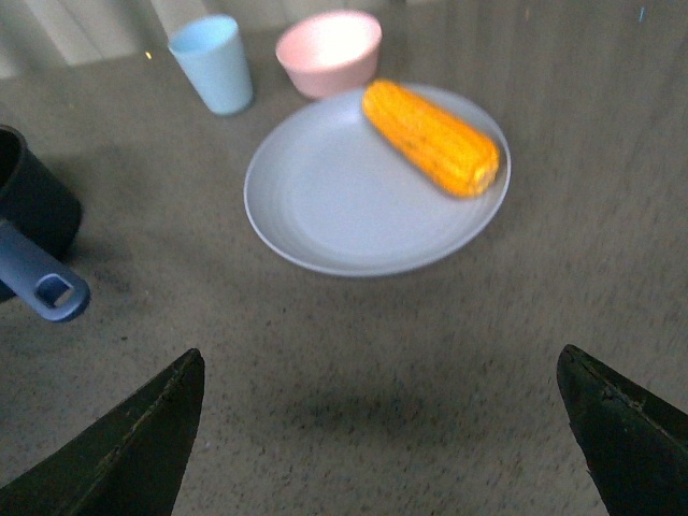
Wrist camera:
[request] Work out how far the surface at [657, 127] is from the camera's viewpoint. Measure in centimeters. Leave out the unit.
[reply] 35.6
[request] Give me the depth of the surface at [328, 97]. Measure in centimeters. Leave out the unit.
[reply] 44.6
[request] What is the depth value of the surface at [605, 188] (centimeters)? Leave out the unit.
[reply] 33.1
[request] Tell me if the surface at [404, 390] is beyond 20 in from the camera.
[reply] no
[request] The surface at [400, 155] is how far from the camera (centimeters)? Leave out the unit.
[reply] 37.8
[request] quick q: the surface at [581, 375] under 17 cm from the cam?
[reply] yes
